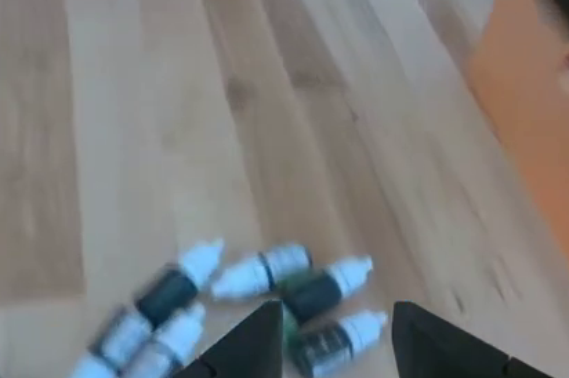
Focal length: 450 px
the small dark food coloring vial seen at (329, 346) length estimate	4 centimetres
range the white cap seen at (351, 271) to the small dark food coloring vial seen at (329, 346)	4 centimetres
gripper opening for the small dark food coloring vial seen at (329, 346)	2 centimetres
distance camera to the small dark food coloring vial seen at (329, 346)	20 centimetres
